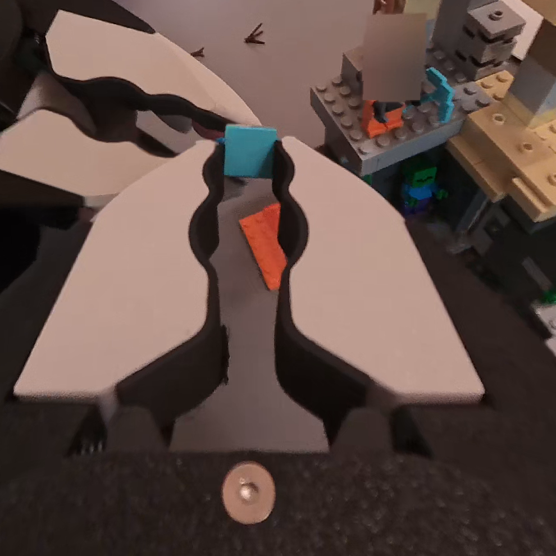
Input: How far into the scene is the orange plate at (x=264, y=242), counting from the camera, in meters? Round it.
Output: approx. 0.27 m
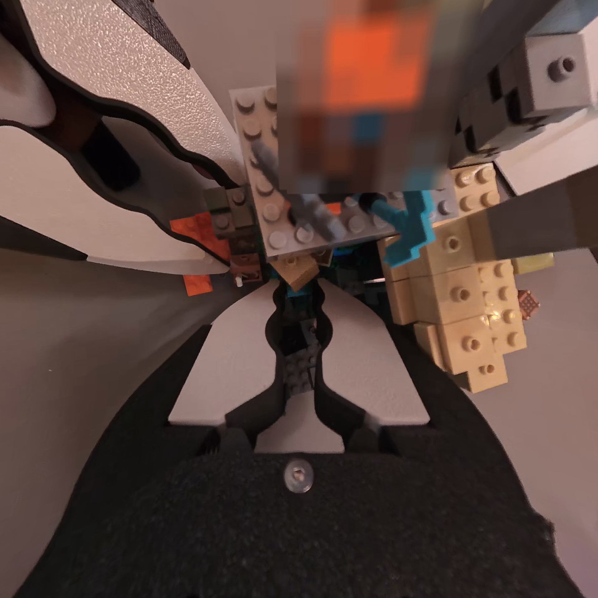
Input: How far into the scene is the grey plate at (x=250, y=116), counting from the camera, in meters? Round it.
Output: approx. 0.07 m
